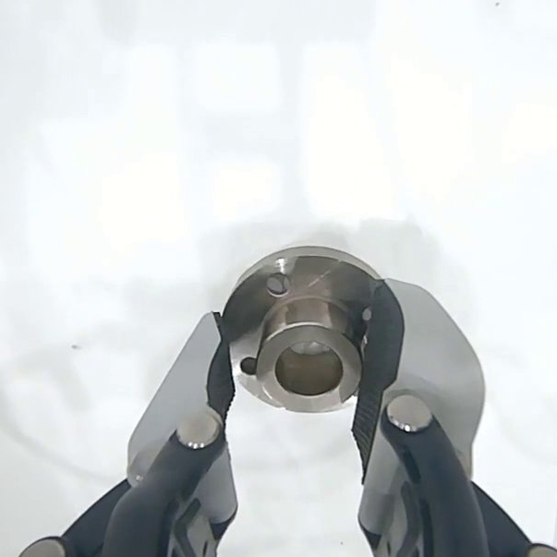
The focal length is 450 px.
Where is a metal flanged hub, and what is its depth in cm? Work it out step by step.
Location: (293, 324)
Endpoints: (280, 406), (308, 247)
Apparent size = √((308 - 280)² + (406 - 247)²) = 161 px
True size ≈ 4.2 cm
Depth = focal length × true size / apparent size = 450 × 4.2 / 161 = 11.7 cm
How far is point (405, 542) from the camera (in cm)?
7.2
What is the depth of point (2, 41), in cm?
11.1
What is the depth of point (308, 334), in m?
0.109
